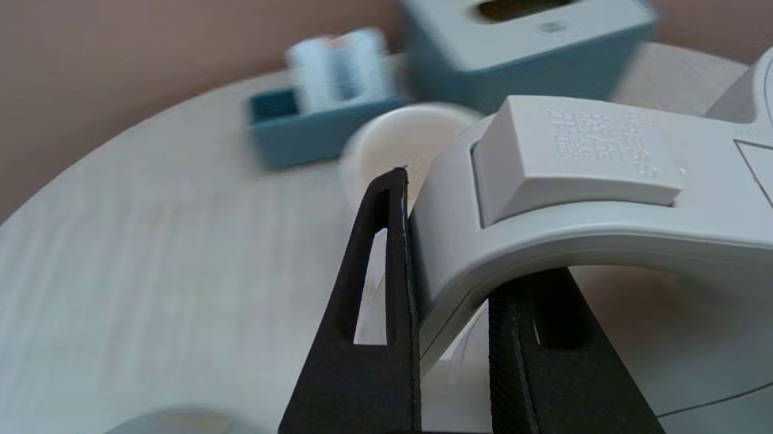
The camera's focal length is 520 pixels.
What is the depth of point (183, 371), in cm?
32.4
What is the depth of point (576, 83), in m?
0.418
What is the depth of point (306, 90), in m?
0.411
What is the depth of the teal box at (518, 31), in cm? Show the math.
Real size ≈ 19.4 cm
Endpoints: (407, 46), (655, 13)
Size in pixels = √((655 - 407)² + (46 - 13)²) = 250 px
Depth = focal length · real size / size in pixels = 520 · 19.4 / 250 = 40.4 cm
